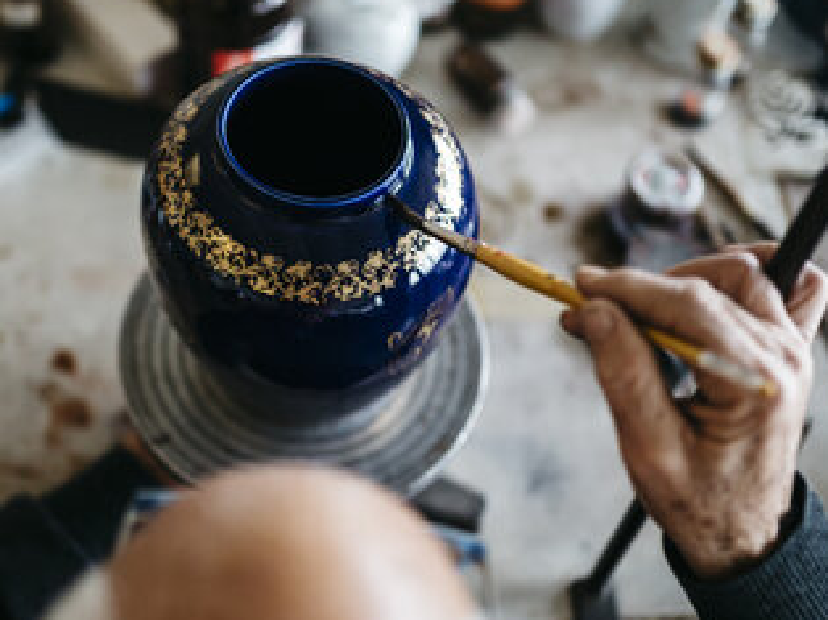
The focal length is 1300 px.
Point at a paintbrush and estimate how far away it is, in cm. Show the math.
Position in the image: (578, 299)
Edges: (386, 199), (773, 394)
Apparent size = √((773 - 386)² + (394 - 199)²) = 433 px
Physical size ≈ 18.2 cm
Depth = focal length × physical size / apparent size = 1300 × 18.2 / 433 = 54.6 cm
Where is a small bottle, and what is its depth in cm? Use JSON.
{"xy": [755, 22], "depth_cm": 93.8}
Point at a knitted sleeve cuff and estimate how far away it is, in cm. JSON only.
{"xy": [789, 608], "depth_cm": 56.8}
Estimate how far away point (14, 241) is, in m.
0.855
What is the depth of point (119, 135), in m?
0.892
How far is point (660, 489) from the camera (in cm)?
55.6
